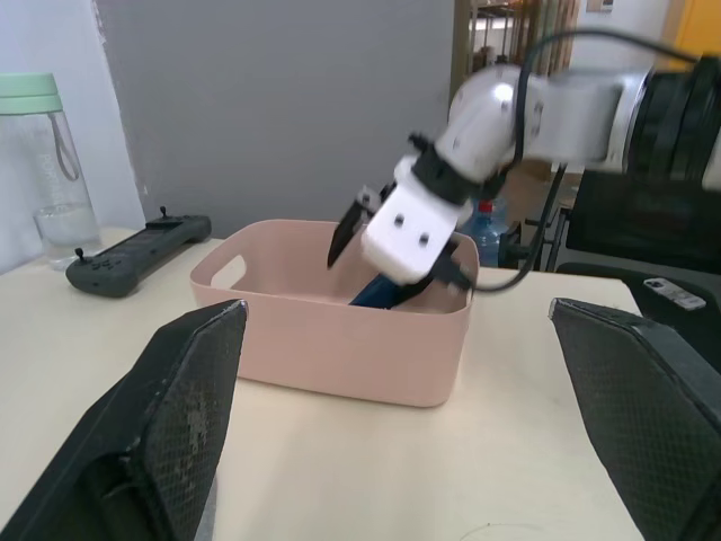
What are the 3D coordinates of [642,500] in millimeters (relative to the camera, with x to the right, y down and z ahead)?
(45, 37, 70)

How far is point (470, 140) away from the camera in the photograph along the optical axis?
0.294 metres

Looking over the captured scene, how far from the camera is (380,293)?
1.220ft

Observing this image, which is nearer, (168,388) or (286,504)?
(168,388)

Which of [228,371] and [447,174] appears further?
[447,174]

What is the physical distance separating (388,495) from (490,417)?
10.5 cm

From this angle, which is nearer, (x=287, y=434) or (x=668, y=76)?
(x=668, y=76)

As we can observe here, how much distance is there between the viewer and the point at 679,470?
0.203ft

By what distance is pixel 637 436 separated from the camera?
0.234ft

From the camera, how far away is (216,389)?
0.080m

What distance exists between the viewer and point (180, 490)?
0.211ft

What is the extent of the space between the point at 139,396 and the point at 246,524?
25.2 centimetres

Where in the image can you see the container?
(327, 351)

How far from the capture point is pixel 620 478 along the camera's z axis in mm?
76

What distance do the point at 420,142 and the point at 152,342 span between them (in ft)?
0.938

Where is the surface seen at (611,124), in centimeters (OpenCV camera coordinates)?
(15.2, -8.7, 27.0)

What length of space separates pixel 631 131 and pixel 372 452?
0.873 feet

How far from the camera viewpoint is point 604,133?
0.273 meters
